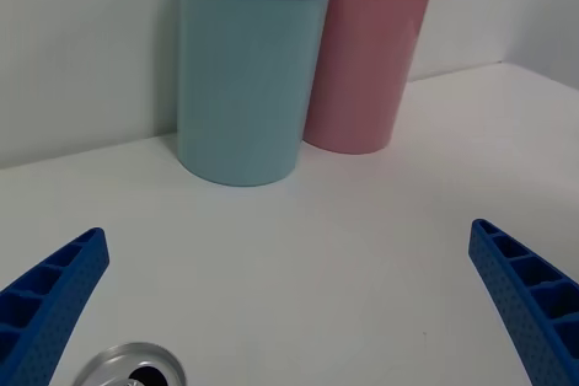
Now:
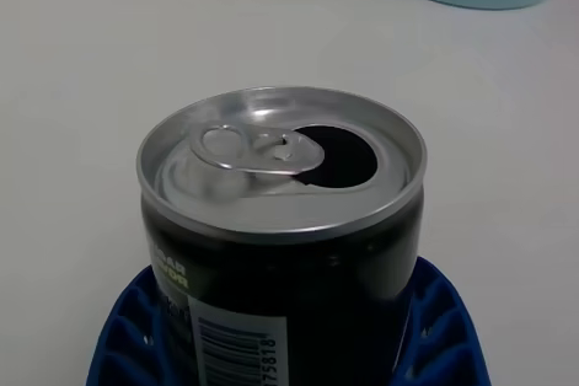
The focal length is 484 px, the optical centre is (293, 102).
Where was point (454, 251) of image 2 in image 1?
[227, 376]
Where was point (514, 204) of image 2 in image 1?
[262, 336]
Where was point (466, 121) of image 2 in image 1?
[237, 282]
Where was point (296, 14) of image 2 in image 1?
[119, 211]
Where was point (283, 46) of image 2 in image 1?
[111, 242]
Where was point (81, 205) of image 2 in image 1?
out of view
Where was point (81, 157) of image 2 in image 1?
out of view
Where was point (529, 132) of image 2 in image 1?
[274, 282]
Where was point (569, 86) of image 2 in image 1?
[300, 243]
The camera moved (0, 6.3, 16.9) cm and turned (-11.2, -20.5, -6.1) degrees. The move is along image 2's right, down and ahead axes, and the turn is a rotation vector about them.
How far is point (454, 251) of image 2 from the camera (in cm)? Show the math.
In image 1: (227, 376)
Lens distortion: small
With the camera's turn undone = (227, 376) rotated by (11.2, 20.5, 6.1) degrees = (379, 264)
Disparity in x = 379 - 454 = -75 px
Pixels from centre = 379 - 293 = 86 px
Depth = (focal length * move right - pixels from centre * move ahead) / disparity = (484 * 0 - 86 * 16.9) / (-75) = (0 - 1453.4) / (-75) = -1453.4 / (-75) = 19.4 cm
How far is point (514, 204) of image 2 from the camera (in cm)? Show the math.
In image 1: (262, 336)
Lens distortion: small
With the camera's turn undone = (262, 336) rotated by (11.2, 20.5, 6.1) degrees = (416, 238)
Disparity in x = 416 - 514 = -98 px
Pixels from centre = 416 - 293 = 123 px
Depth = (focal length * move right - pixels from centre * move ahead) / disparity = (484 * 0 - 123 * 16.9) / (-98) = (0 - 2078.7) / (-98) = -2078.7 / (-98) = 21.2 cm
